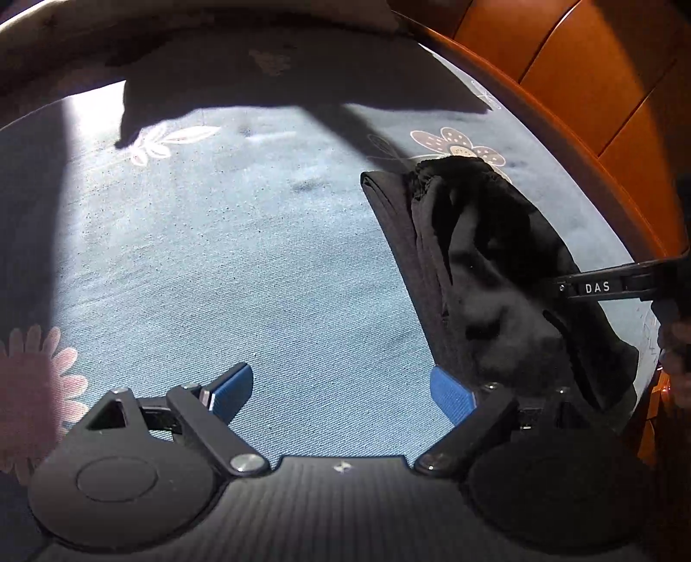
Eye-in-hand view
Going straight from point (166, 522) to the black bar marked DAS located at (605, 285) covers 10.0 inches.
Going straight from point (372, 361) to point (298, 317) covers 2.6 inches.
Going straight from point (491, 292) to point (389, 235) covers 4.3 inches.
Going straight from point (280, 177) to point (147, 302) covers 7.2 inches.
